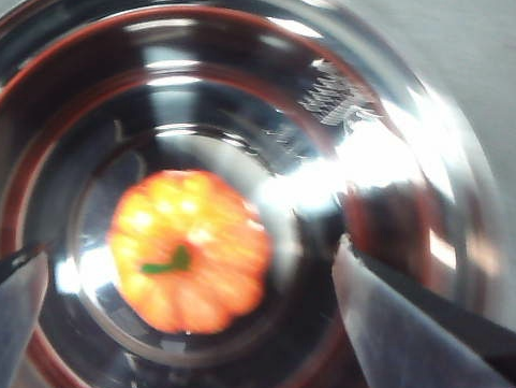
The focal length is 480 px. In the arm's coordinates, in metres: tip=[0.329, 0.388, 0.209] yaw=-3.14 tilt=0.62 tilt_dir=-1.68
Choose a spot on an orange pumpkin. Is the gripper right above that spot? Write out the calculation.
Orange pumpkin: at (189, 248)
Where the gripper would land: (173, 263)
Gap right in the image ~ 0.007 m
Gap up in the image ~ 0.006 m
Image right, in the arm's axes = (cos(yaw), sin(yaw)) = (cos(-3.14), sin(-3.14)) = (-1.000, -0.002)
Image up, in the arm's axes = (-sin(yaw), cos(yaw)) = (0.002, -1.000)
Move = gap right * image right + gap up * image up = 0.007 * (-1.000, -0.002) + 0.006 * (0.002, -1.000) = (-0.007, -0.006) m
New position = tip + move = (0.329, 0.388) + (-0.007, -0.006) = (0.322, 0.382) m
Length of the move = sqrt((-0.007)**2 + (-0.006)**2) = 0.009 m
Lined up (within 0.02 m)? 0.009 < 0.02, so yes
